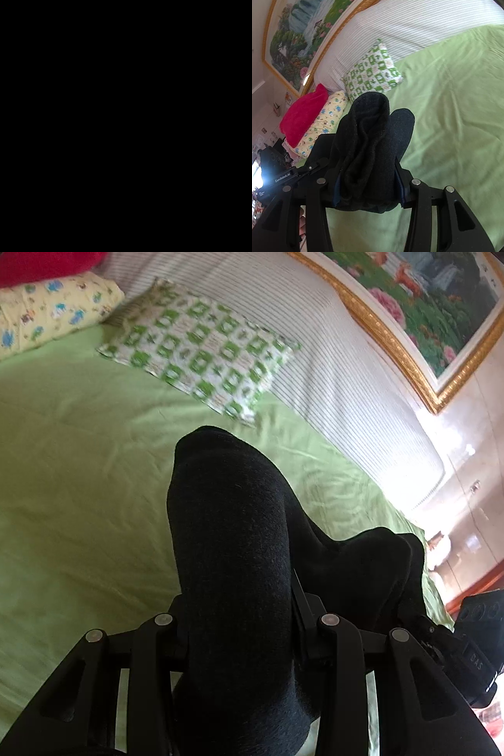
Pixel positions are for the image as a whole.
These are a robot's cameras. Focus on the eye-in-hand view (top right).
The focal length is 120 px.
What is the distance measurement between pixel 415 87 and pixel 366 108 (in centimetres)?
32.3

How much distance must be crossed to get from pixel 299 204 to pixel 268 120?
3.231m

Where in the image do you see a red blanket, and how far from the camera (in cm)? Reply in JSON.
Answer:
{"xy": [301, 118], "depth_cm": 60.3}

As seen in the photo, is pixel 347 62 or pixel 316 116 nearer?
pixel 347 62

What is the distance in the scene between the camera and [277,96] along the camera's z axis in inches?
63.36

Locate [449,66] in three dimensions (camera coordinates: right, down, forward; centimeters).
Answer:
(23.7, -19.4, 30.3)

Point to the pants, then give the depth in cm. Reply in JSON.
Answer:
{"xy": [369, 139], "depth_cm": 10.3}

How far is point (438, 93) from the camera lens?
0.293 m

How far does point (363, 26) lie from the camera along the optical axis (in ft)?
1.309

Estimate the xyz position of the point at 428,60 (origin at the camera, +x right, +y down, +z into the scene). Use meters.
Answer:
(0.199, -0.252, 0.384)

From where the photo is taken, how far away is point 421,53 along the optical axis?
0.407 metres

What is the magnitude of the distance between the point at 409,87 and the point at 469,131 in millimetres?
291

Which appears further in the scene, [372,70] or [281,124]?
[281,124]

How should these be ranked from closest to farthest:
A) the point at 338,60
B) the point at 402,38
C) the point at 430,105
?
1. the point at 430,105
2. the point at 402,38
3. the point at 338,60

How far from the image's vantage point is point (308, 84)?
108.7cm

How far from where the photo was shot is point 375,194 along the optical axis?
0.270 ft

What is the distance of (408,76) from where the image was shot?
0.436 m

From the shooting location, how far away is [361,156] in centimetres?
9.5

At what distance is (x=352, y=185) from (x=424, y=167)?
0.499ft
